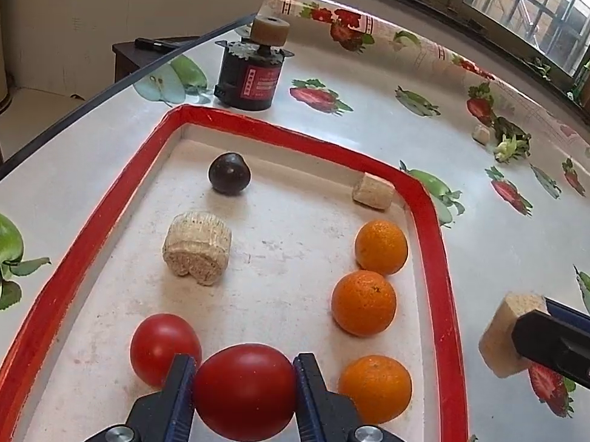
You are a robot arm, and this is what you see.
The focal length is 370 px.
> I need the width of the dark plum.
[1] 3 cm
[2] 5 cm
[1]
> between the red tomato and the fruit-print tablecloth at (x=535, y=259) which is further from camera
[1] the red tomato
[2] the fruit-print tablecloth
[2]
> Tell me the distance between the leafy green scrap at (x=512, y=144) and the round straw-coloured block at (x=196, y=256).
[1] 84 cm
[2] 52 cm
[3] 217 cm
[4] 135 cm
[2]
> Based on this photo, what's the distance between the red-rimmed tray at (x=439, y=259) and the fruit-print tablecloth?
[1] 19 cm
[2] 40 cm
[1]
